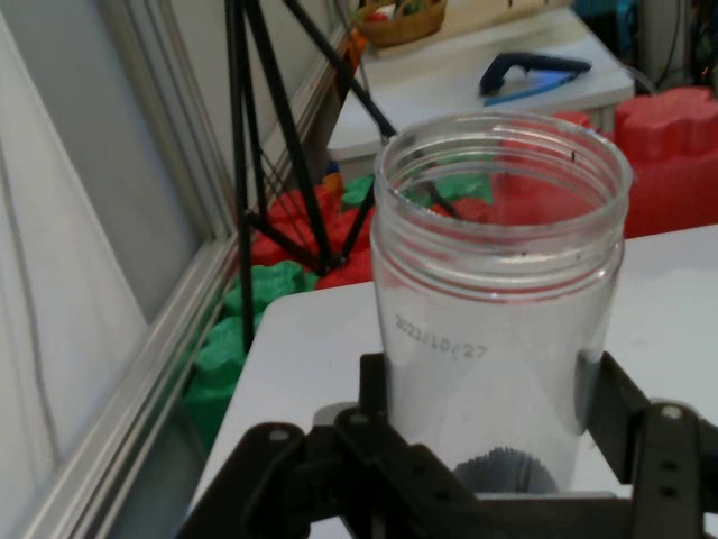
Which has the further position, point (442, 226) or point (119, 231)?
point (119, 231)

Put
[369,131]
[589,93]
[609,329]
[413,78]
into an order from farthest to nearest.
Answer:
[413,78] > [369,131] > [589,93] > [609,329]

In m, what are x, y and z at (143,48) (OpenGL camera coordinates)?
(-0.326, 0.336, -1.038)

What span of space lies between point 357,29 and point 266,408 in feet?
5.12

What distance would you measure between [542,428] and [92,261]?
82.3 cm

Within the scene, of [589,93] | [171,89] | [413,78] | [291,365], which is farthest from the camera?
[413,78]

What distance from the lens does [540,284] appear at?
13.1 cm

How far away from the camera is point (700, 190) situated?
0.84m

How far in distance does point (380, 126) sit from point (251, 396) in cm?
42.6

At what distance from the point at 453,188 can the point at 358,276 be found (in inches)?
33.38

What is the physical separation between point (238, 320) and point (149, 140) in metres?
0.33

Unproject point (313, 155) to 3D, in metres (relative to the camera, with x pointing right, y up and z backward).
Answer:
(-0.125, 0.320, -1.889)

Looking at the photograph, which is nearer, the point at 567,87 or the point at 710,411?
the point at 710,411

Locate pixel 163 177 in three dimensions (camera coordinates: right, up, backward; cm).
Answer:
(-31.7, 15.0, -110.8)

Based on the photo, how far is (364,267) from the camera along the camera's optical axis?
1.03 meters

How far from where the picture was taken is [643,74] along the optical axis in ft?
6.76

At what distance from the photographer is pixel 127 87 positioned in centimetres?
103.6

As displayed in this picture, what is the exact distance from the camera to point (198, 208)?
3.839 ft

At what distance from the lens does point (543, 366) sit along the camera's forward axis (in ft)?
0.48

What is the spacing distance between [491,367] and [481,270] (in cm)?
2.5

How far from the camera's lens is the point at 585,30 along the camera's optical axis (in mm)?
1640

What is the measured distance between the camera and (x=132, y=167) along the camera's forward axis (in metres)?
1.02
